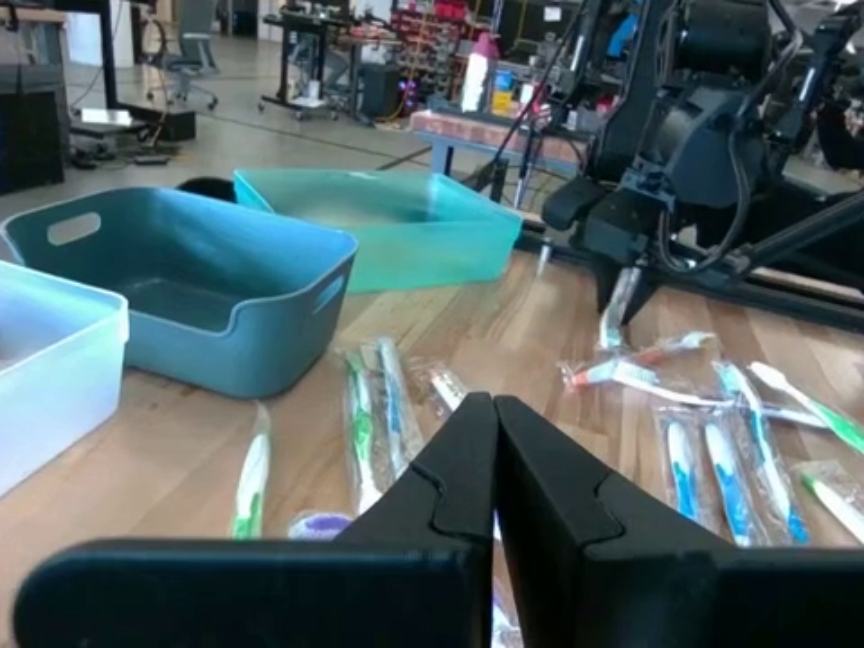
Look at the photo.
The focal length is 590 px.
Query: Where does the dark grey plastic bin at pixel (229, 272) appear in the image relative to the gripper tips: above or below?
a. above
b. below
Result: a
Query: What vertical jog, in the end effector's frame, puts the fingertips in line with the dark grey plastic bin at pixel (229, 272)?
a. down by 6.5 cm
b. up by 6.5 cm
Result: a
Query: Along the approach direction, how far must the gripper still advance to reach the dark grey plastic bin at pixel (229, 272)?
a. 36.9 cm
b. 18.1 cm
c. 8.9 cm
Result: a
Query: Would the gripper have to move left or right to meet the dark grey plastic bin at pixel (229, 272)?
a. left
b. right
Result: a
